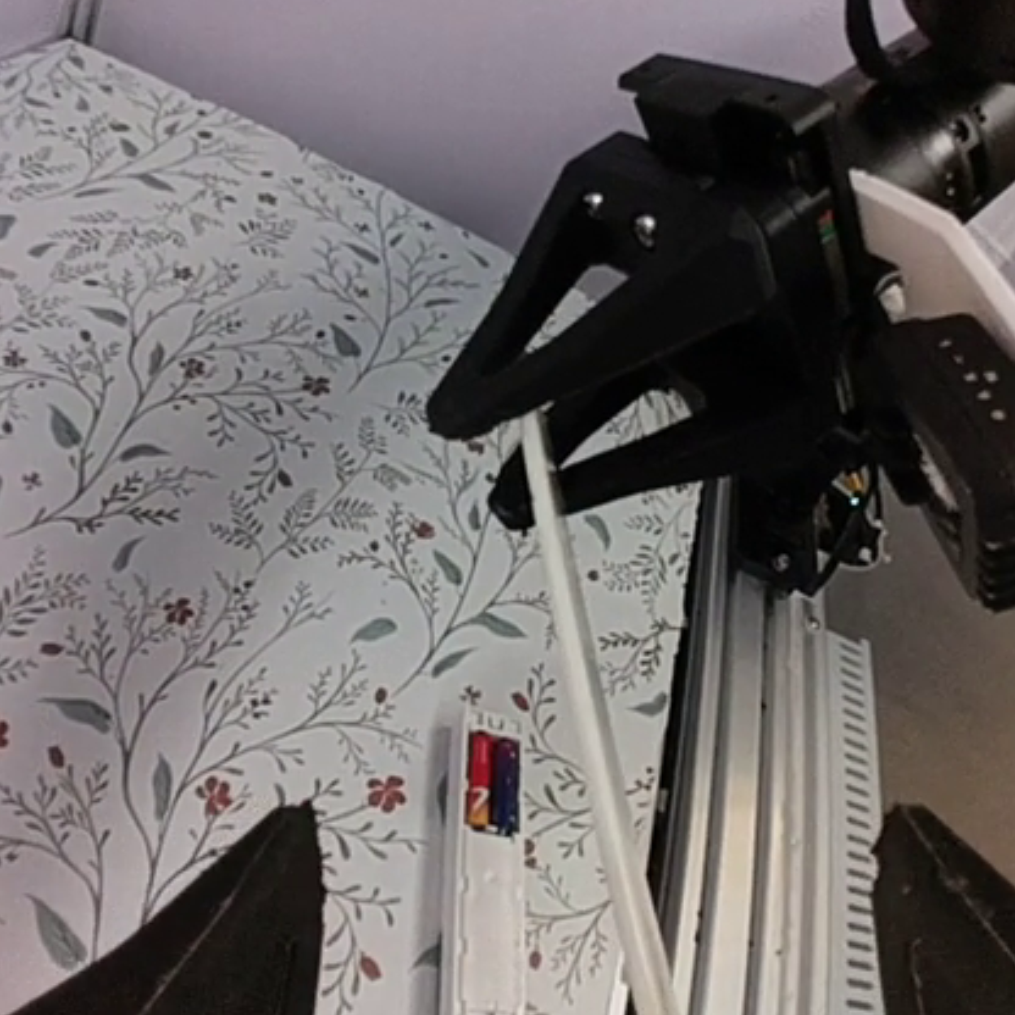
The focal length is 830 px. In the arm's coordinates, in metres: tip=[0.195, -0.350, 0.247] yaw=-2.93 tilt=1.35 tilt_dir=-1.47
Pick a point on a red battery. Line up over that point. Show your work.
Red battery: at (477, 791)
Going straight down, the gripper lands: below the picture
Error right in the picture ≈ 0.054 m
Error up in the picture ≈ 0.114 m
Picture right, in the arm's axes = (cos(yaw), sin(yaw)) = (cos(-2.93), sin(-2.93)) = (-0.978, -0.210)
Picture up, in the arm's axes = (-sin(yaw), cos(yaw)) = (0.210, -0.978)
Move = error right × picture right + error up × picture up = 0.054 × (-0.978, -0.210) + 0.114 × (0.210, -0.978) = (-0.029, -0.123) m
New position = tip + move = (0.195, -0.350) + (-0.029, -0.123) = (0.166, -0.473) m
Distance to move = √((-0.029)² + (-0.123)²) = 0.126 m
Lined up to begin with (within 0.02 m)? 0.126 ≥ 0.02, so no
